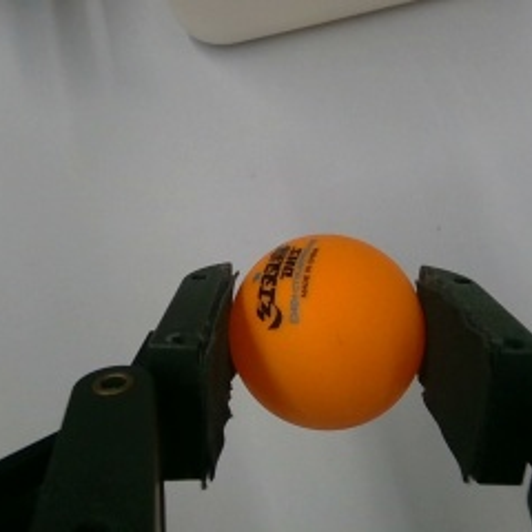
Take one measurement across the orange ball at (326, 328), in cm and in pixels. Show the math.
Actual span ≈ 3.5 cm
Endpoints: (326, 236), (326, 428)
Span in pixels = 428 - 236 = 192 px
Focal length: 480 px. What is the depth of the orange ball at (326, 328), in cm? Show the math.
Distance = focal length × actual span / span in pixels = 480 × 3.5 / 192 = 8.8 cm
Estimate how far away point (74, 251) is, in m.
0.257
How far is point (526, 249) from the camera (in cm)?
25.2
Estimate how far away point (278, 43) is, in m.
0.302
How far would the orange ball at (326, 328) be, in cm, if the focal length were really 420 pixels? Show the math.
Distance = focal length × actual span / span in pixels = 420 × 3.5 / 192 = 7.7 cm
